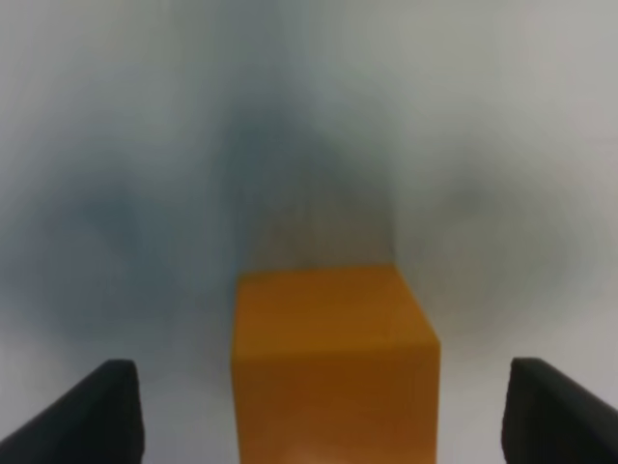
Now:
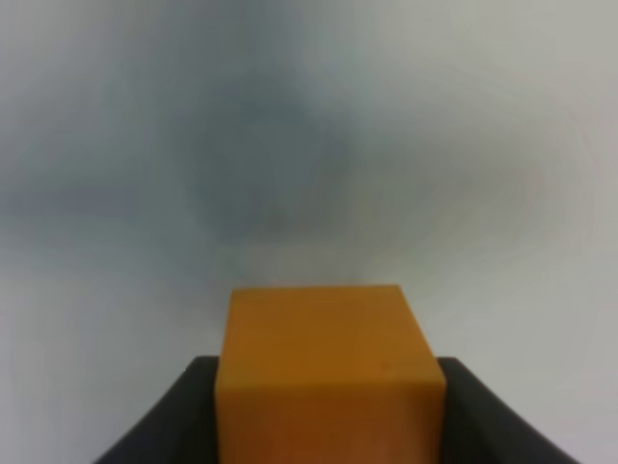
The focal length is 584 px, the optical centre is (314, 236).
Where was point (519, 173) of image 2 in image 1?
out of view
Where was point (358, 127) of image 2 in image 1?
[502, 88]
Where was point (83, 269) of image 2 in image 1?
[142, 210]
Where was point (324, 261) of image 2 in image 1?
[423, 247]
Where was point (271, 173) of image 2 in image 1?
[389, 128]
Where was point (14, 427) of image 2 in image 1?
[13, 396]
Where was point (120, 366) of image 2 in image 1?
[157, 338]
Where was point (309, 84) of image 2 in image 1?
[459, 25]
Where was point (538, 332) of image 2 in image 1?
out of view
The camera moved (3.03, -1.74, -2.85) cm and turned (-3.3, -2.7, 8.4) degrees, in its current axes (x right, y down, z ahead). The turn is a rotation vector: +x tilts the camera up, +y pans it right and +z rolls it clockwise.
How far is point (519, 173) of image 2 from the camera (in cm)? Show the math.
Match in image 1: out of view, so can't triangulate
Depth by eye ~ 16.7 cm
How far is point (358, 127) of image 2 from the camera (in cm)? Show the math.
Match in image 1: (502, 88)
Lens distortion: small
Corrected for the turn = (502, 88) rotated by (3.3, 2.7, -8.4) degrees = (509, 20)
Parallax in x = 509 - 358 = 151 px
Pixels from centre = 509 - 314 = 195 px
Depth = (focal length * move right - pixels from centre * move ahead) / parallax = (584 * 3.03 - 195 * (-2.85)) / 151 = (1769.52 - (-555.75)) / 151 = 2325.27 / 151 = 15.4 cm
